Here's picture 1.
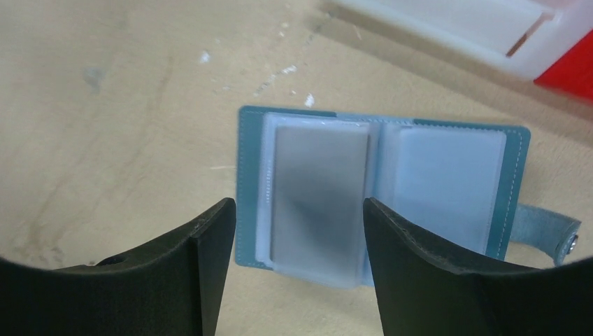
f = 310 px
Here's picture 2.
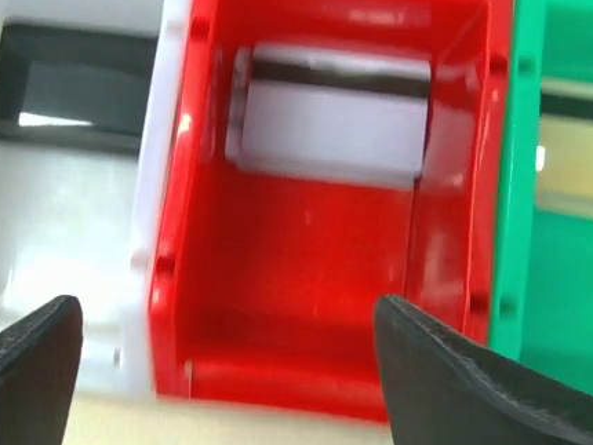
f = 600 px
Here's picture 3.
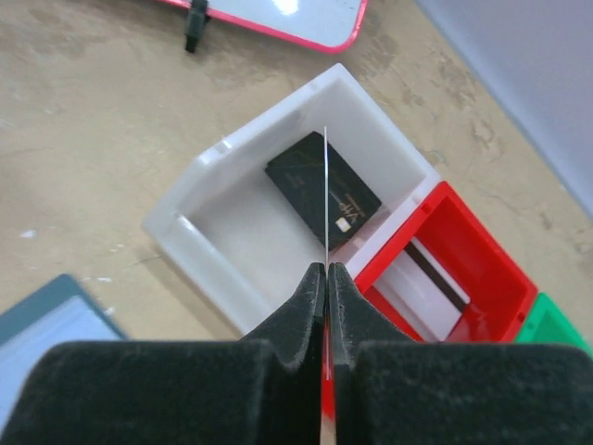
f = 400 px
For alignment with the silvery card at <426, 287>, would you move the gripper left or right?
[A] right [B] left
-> [A]
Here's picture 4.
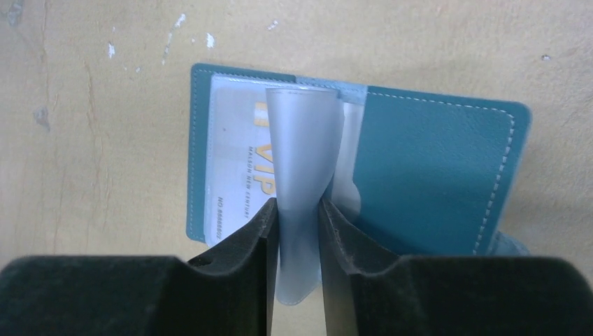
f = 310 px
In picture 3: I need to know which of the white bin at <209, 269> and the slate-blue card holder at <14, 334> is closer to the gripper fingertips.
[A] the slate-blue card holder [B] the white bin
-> [B]
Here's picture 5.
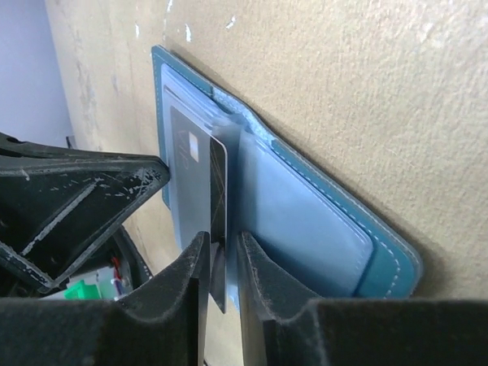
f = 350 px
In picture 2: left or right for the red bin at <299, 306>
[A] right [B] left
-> [A]
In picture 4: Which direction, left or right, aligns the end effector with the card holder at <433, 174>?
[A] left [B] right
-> [B]
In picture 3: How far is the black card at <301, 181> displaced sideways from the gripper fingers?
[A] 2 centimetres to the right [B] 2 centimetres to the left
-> [B]
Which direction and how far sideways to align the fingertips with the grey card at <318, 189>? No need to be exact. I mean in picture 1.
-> 1 centimetre to the right
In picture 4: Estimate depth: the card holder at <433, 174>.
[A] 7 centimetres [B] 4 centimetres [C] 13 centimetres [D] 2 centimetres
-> [C]
